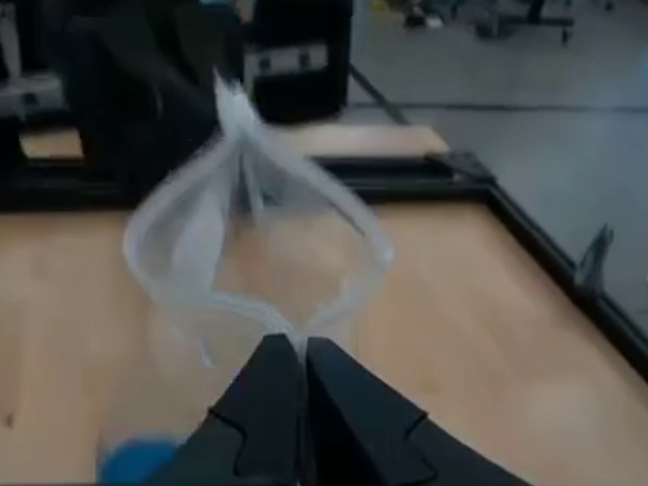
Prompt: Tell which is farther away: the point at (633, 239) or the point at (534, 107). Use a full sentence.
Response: Of the pair the point at (633, 239) and the point at (534, 107), the one farther out is the point at (534, 107).

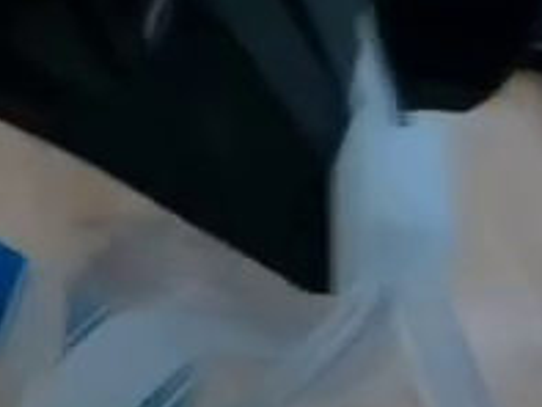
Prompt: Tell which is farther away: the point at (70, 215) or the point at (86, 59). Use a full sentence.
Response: Of the pair the point at (70, 215) and the point at (86, 59), the one farther out is the point at (70, 215).

